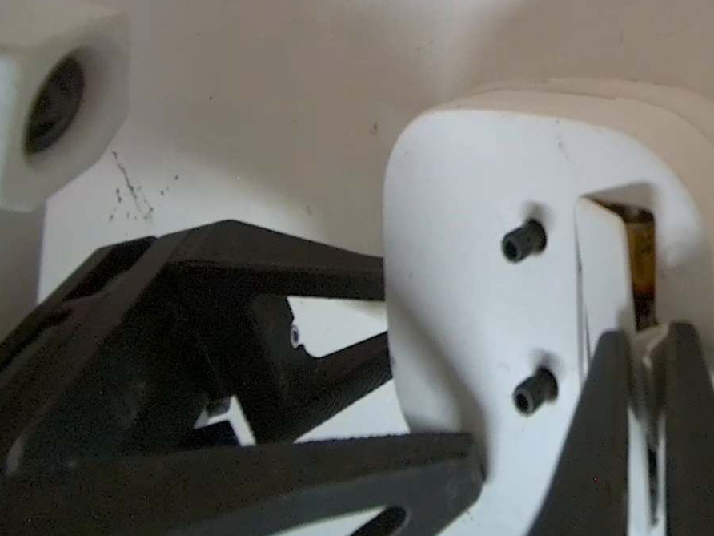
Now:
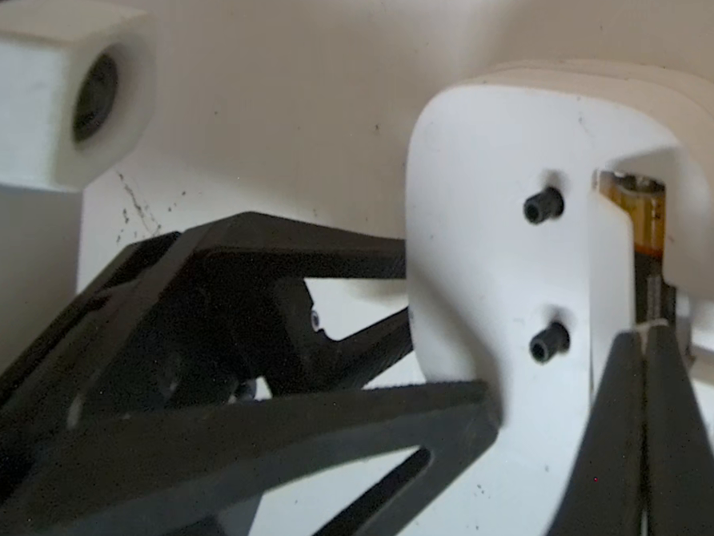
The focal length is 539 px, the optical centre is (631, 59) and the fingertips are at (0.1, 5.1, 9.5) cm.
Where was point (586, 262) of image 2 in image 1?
[571, 302]
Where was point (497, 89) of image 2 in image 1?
[474, 113]
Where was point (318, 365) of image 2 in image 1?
[296, 384]
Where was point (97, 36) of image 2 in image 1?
[56, 41]
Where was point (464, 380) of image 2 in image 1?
[448, 431]
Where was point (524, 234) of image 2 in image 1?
[505, 273]
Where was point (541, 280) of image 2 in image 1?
[525, 322]
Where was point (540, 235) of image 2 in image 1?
[521, 274]
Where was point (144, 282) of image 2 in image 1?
[109, 297]
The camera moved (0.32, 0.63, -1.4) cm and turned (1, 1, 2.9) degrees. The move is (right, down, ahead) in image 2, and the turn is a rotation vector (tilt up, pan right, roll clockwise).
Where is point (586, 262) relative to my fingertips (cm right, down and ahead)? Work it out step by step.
In image 1: (571, 302)
Lens distortion: small
Corrected for the turn = (571, 302) rotated by (-1, -1, -2.9) degrees = (574, 317)
Disparity in y = 317 − 262 = 55 px
Pixels from centre = 317 − 59 = 258 px
Depth = (focal length × move down − pixels from centre × move ahead) ÷ disparity = (539 × 0.63 − 258 × (-1.4)) ÷ 55 = (339.57 − (-361.2)) ÷ 55 = 700.77 ÷ 55 = 12.7 cm
Right of the camera ≈ -1.1 cm
Down from the camera ≈ 4.5 cm
Offset = (right, down, depth) − fingertips = (-1.1, 4.5, 12.7) − (0.1, 5.1, 9.5) = (-1.2, -0.6, 3.2) cm
Between the fingers? no
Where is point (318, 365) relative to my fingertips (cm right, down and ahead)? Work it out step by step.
In image 1: (296, 384)
Lens distortion: small
Corrected for the turn = (296, 384) rotated by (-1, -1, -2.9) degrees = (297, 418)
Disparity in y = 418 − 365 = 53 px
Pixels from centre = 418 − 59 = 359 px
Depth = (focal length × move down − pixels from centre × move ahead) ÷ disparity = (539 × 0.63 − 359 × (-1.4)) ÷ 53 = (339.57 − (-502.6)) ÷ 53 = 842.17 ÷ 53 = 15.9 cm
Right of the camera ≈ -9.3 cm
Down from the camera ≈ 8.5 cm
Offset = (right, down, depth) − fingertips = (-9.3, 8.5, 15.9) − (0.1, 5.1, 9.5) = (-9.4, 3.4, 6.4) cm
Between the fingers? no
